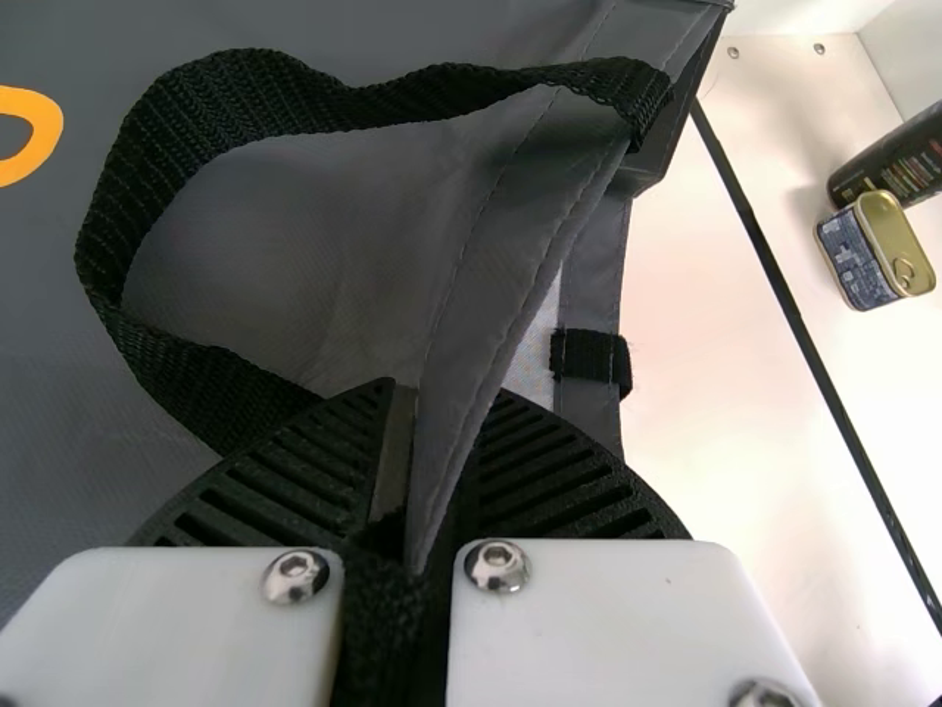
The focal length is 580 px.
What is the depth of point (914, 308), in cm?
53.9
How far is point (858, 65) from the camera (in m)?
0.628
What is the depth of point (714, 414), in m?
0.418
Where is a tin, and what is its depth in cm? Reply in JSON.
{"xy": [877, 261], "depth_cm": 47.6}
